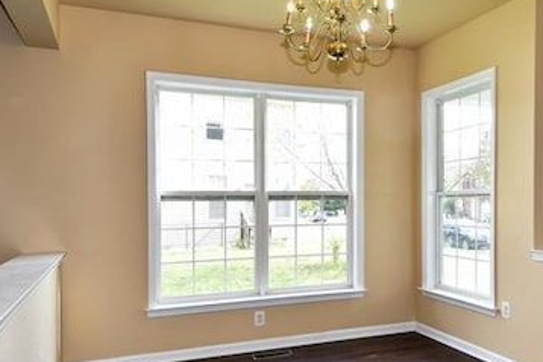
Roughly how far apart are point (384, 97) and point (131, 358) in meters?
3.10

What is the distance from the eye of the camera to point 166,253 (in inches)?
153

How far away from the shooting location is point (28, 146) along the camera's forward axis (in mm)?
3567

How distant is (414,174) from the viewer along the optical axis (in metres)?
4.55

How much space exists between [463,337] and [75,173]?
332 centimetres

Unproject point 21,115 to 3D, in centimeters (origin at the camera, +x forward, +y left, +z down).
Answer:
(357, 173, -45)

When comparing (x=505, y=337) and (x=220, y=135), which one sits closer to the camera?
(x=505, y=337)

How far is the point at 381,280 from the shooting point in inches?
174

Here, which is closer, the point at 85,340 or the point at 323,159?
the point at 85,340

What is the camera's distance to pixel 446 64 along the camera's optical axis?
418 cm

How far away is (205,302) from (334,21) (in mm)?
2464

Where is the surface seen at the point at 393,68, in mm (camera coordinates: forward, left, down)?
(4520, -1151, -1044)

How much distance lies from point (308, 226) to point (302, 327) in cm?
89

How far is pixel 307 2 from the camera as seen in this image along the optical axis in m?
3.52

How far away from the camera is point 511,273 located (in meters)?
3.41

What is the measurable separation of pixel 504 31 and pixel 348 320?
2.70m

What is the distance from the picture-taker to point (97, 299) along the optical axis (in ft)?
12.0

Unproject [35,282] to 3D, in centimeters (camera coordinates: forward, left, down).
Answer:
(224, 105, 46)

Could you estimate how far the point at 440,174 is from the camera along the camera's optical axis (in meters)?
4.35

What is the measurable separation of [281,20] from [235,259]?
1.97m
